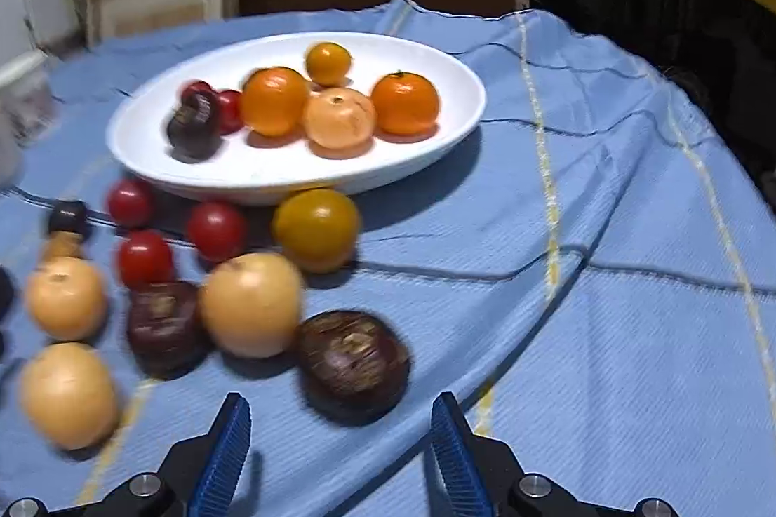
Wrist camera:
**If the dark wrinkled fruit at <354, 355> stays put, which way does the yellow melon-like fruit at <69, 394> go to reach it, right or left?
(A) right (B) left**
A

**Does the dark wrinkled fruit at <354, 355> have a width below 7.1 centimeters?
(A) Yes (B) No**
A

